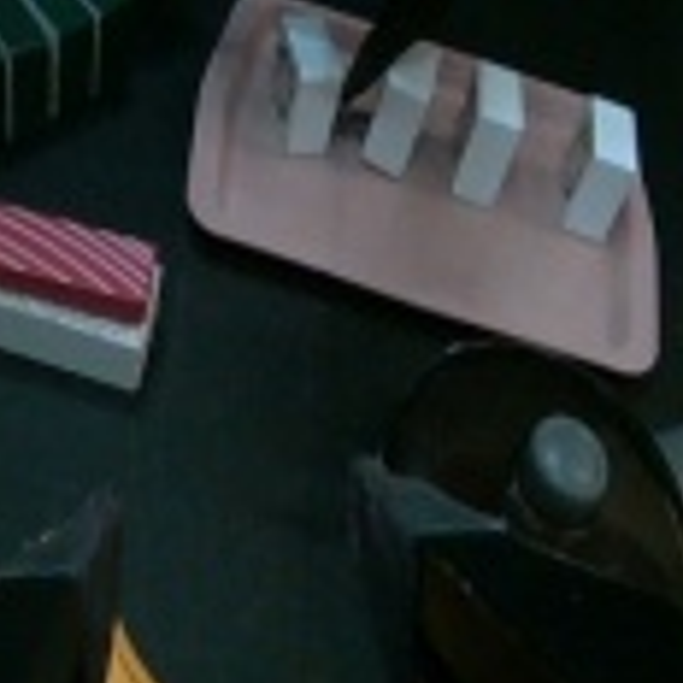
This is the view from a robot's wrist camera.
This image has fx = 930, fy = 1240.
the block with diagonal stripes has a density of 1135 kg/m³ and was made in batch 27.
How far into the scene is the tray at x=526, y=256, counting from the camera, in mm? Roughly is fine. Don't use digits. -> five hundred thirty millimetres
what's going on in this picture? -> a pink tray with a row of small white blocks sits on a dark surface, with striped blocks off to the left and gripper parts in view.
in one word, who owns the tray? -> unknown
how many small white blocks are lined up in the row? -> four blocks
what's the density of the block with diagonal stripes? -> its density is 1135 kg/m³.
